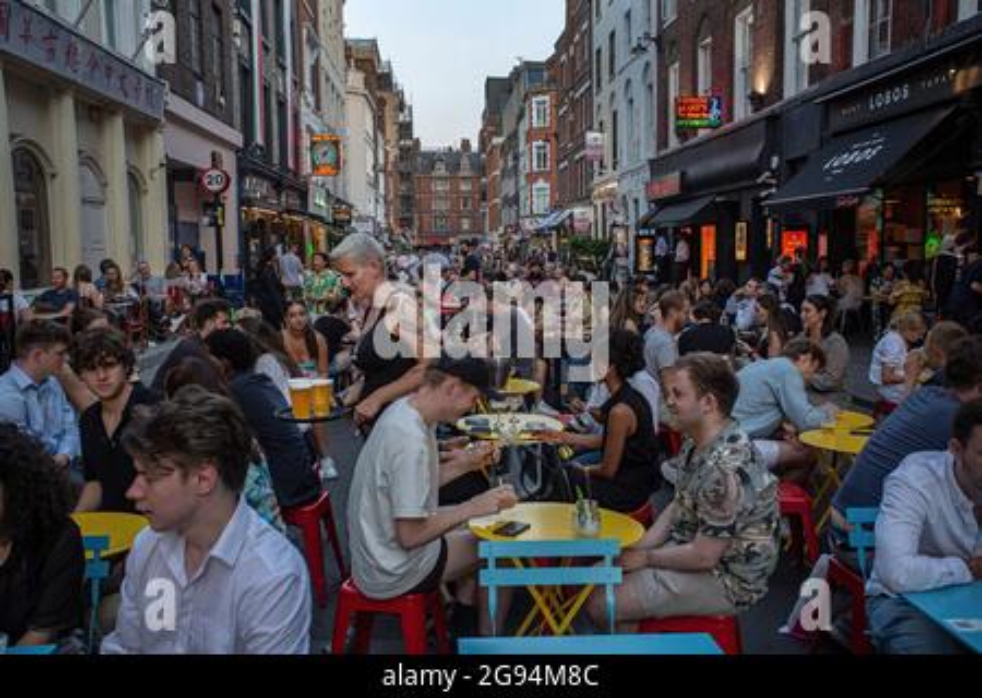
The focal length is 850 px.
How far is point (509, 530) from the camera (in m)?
4.012
